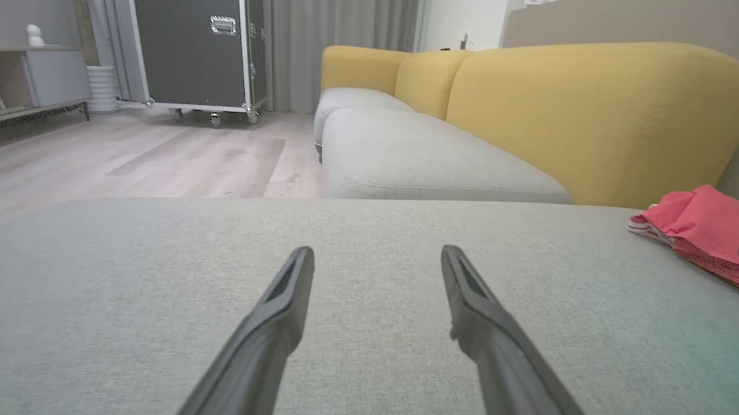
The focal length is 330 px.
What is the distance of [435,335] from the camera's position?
0.225 meters

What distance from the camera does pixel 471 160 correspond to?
793mm

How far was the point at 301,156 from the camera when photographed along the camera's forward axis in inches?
79.33

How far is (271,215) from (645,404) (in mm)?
371

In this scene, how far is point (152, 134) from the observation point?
7.142 ft

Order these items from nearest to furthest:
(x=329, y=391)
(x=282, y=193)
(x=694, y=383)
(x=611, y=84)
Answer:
(x=329, y=391)
(x=694, y=383)
(x=611, y=84)
(x=282, y=193)

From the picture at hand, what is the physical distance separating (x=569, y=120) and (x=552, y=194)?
0.240 meters

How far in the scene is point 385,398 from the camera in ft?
0.594

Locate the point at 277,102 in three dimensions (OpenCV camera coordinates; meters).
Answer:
(-0.968, -1.098, 3.506)

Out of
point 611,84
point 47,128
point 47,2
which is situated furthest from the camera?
point 47,2

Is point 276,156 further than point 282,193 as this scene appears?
Yes

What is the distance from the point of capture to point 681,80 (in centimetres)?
61.5

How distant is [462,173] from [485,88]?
2.437ft

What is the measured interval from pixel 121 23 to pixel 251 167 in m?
2.610

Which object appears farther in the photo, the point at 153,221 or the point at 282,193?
the point at 282,193

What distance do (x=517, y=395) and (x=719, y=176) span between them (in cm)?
99.7

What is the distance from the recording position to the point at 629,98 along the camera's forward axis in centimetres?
67.4

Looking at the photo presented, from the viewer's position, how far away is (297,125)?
2.856 metres

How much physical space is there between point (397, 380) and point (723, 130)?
2.941ft

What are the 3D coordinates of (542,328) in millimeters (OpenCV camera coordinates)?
(132, 93, 238)

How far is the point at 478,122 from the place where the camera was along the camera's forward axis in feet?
4.349

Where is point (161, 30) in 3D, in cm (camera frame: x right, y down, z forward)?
(-137.3, -116.6, 219.1)

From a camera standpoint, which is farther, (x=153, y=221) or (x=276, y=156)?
(x=276, y=156)
